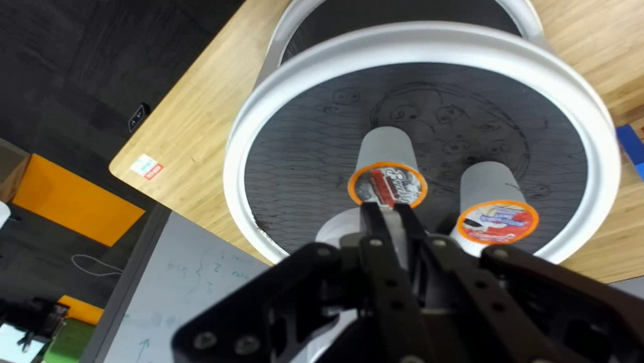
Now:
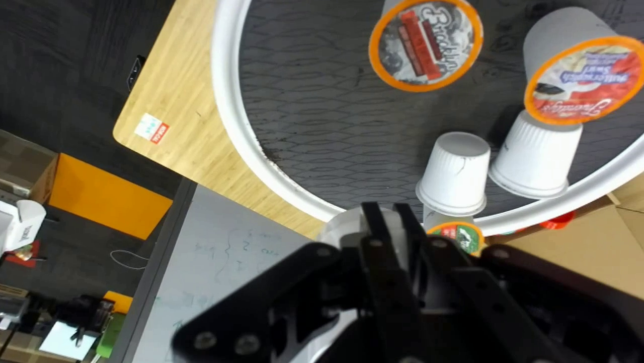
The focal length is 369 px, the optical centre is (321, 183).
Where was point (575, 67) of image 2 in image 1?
[489, 213]
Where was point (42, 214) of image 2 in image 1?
[7, 213]
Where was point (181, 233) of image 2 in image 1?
[155, 251]
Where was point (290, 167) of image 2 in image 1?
[277, 235]
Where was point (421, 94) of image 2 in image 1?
hidden
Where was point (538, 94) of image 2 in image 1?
[465, 224]
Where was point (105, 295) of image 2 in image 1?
[60, 299]
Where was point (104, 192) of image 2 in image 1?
[74, 196]
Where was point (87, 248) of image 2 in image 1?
[48, 250]
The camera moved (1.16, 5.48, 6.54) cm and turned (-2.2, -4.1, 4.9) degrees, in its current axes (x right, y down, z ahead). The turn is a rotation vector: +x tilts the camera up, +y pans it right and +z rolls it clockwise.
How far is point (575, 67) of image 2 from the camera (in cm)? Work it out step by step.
In image 1: (489, 213)
Lens distortion: small
With the camera's turn undone = (489, 213) rotated by (2.2, 4.1, -4.9) degrees = (523, 184)
Disparity in y = 184 - 67 = 117 px
Pixels from centre = 184 - 183 = 1 px
Depth = (focal length · move down - pixels from centre · move ahead) / disparity = (369 · 5.48 - 1 · 6.54) / 117 = (2022.12 - 6.54) / 117 = 2015.58 / 117 = 17.2 cm
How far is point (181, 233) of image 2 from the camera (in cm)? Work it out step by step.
In image 1: (155, 251)
Lens distortion: small
With the camera's turn undone = (155, 251) rotated by (2.2, 4.1, -4.9) degrees = (192, 247)
Disparity in y = 247 - 233 = 14 px
Pixels from centre = 247 - 183 = 64 px
Depth = (focal length · move down - pixels from centre · move ahead) / disparity = (369 · 5.48 - 64 · 6.54) / 14 = (2022.12 - 418.56) / 14 = 1603.56 / 14 = 114.5 cm
